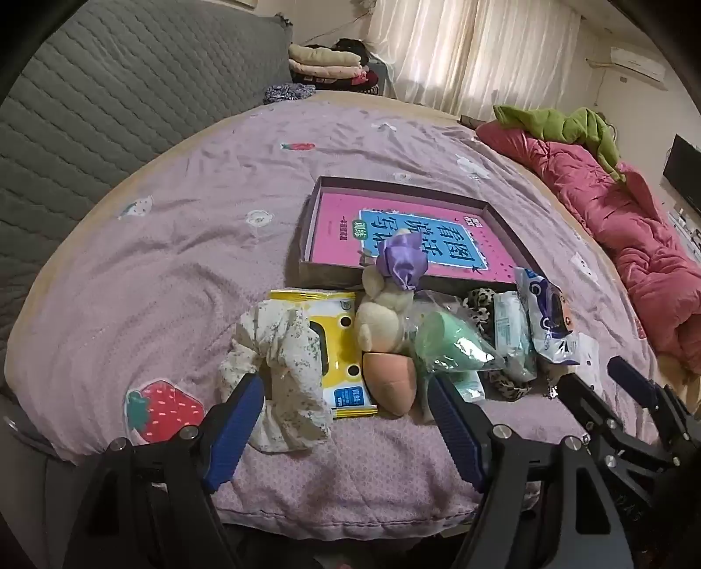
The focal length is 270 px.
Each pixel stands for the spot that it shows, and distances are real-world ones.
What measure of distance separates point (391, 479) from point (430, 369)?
0.087 meters

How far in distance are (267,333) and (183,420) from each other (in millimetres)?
101

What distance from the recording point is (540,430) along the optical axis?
0.186 meters

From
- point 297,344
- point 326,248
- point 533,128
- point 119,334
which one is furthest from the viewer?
point 533,128

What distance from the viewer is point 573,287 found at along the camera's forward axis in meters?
0.342

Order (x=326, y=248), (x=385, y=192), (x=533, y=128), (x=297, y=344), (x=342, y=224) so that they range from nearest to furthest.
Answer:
1. (x=297, y=344)
2. (x=326, y=248)
3. (x=342, y=224)
4. (x=385, y=192)
5. (x=533, y=128)

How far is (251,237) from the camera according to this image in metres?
0.312

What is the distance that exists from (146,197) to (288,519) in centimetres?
47.2

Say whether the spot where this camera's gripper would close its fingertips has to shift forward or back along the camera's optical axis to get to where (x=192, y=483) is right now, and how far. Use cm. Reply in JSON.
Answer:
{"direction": "back", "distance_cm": 8.0}

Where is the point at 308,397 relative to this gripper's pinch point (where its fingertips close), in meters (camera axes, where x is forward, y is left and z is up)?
(0.017, 0.022, -0.018)

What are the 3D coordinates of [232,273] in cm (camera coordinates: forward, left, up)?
(25.4, 11.7, 3.3)

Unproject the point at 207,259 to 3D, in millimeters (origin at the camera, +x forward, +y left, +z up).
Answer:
(277, 161, 53)

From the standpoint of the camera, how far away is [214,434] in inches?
2.77

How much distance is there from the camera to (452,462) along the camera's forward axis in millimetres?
172

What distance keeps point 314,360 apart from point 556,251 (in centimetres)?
51.1

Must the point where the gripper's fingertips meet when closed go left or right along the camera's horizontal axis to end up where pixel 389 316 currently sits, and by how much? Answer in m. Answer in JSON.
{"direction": "right", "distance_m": 0.033}

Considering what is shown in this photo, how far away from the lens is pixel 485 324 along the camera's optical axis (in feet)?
0.758

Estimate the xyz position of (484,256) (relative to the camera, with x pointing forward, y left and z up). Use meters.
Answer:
(0.342, -0.193, 0.071)

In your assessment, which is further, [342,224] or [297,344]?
[342,224]

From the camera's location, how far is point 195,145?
49.7 cm

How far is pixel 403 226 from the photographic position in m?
0.362

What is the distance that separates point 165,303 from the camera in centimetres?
22.0

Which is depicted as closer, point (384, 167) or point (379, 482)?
point (379, 482)

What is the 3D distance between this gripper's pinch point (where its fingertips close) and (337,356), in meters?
0.080

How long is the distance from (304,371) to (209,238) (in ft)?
0.811
